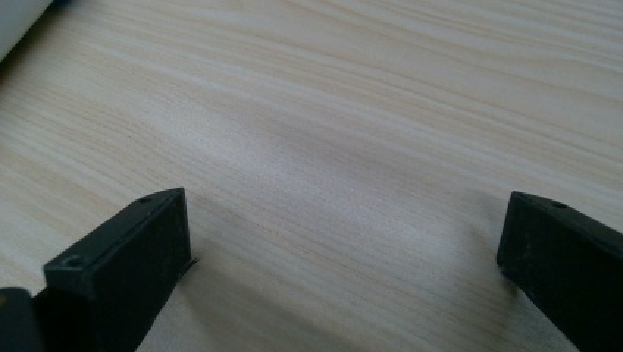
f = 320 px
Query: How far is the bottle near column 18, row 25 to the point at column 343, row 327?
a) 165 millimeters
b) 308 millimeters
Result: a)
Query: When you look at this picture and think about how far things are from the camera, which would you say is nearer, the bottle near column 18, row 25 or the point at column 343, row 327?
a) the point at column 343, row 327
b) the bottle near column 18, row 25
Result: a)
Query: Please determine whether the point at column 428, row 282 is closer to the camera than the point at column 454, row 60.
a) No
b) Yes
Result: b)
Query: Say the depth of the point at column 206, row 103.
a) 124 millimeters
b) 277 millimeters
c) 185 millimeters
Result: a)
